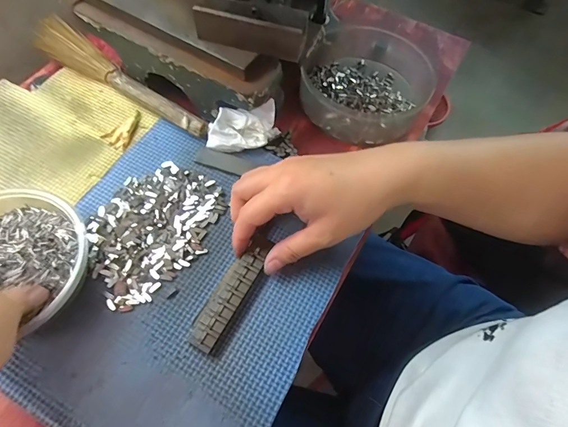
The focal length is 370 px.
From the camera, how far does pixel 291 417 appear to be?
0.438 meters

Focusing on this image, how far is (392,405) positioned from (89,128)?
0.383 meters

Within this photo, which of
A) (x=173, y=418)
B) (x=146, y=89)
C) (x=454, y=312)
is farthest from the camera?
(x=454, y=312)

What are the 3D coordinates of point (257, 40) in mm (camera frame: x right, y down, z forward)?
(-22, -142, 304)

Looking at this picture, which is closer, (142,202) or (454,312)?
(142,202)

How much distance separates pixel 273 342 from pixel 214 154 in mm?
182

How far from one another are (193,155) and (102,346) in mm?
182

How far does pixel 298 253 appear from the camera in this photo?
0.281m

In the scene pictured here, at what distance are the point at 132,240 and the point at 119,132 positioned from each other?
12.1cm

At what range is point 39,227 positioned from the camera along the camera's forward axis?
27.8 cm

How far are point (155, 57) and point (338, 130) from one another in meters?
0.188

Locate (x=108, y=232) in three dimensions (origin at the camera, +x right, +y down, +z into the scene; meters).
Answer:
(-0.144, 0.015, 0.302)

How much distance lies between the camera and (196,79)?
1.085 ft

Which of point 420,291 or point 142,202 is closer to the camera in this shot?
point 142,202

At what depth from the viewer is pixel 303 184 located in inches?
10.14

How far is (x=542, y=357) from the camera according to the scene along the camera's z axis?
208 mm

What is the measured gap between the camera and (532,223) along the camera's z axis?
1.016 feet

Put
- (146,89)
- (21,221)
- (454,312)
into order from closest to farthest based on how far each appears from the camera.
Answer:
(21,221) < (146,89) < (454,312)

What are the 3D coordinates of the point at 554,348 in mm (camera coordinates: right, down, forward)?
(152, 75, 206)

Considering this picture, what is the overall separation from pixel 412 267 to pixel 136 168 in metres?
0.333

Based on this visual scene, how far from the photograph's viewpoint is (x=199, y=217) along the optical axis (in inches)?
12.69

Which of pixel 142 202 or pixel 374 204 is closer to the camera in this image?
pixel 374 204

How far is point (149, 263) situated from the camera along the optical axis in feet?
0.971
